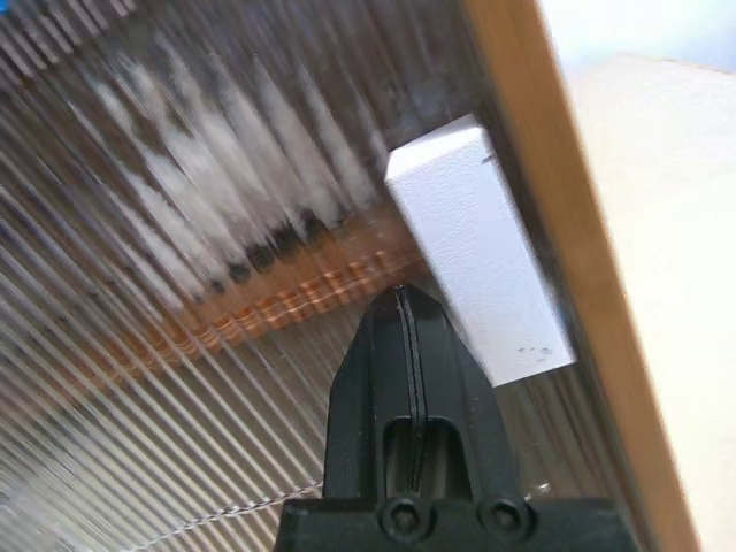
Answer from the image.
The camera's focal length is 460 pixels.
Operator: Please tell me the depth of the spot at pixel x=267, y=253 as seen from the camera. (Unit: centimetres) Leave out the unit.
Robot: 10.9
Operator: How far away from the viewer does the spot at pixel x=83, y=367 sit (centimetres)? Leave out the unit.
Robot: 12.8
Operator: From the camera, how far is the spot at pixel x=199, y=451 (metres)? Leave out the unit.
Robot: 0.145
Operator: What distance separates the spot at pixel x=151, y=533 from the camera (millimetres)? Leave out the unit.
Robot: 175
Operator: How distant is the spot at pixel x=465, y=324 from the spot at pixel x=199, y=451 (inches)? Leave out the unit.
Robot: 4.0
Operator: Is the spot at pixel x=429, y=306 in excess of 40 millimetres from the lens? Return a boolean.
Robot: True
